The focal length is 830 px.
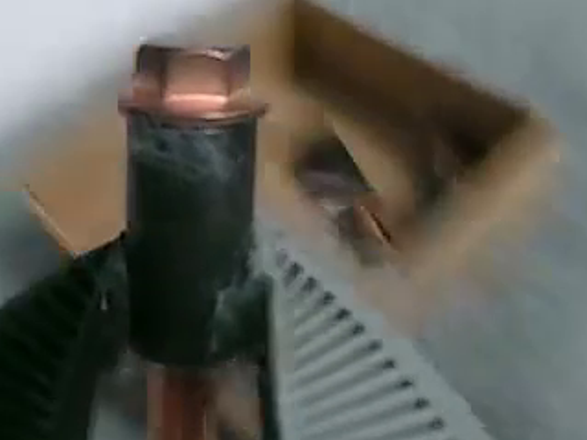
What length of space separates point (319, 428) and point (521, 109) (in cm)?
25.2

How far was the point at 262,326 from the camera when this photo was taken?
11.5 centimetres

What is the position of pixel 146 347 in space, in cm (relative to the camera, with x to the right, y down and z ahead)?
(-2.0, 1.8, 11.6)

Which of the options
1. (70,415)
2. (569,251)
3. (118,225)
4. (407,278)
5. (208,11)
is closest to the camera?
(70,415)

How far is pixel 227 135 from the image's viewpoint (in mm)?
105

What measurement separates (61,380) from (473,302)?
0.818 ft

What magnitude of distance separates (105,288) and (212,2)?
1.284 feet

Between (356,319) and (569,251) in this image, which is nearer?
(356,319)

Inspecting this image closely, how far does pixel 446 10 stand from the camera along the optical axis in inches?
17.09

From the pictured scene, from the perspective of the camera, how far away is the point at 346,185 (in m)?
0.372

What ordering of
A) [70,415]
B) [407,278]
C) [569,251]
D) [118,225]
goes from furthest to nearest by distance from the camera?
[118,225] → [569,251] → [407,278] → [70,415]

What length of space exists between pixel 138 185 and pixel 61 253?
0.933ft

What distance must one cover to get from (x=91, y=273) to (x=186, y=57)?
0.113ft

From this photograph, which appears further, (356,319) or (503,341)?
(503,341)

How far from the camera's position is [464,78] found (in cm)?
33.1

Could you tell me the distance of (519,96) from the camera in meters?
0.388

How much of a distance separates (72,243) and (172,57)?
286 mm

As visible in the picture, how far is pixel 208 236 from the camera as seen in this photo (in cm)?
10.9

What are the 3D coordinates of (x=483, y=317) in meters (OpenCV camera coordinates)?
(0.069, 0.035, 0.325)

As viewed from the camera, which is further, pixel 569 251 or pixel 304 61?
pixel 304 61

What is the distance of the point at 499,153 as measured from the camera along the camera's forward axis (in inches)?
13.13

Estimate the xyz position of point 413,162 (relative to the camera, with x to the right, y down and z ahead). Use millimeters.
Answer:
(51, -25, 370)

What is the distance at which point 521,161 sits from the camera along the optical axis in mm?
318
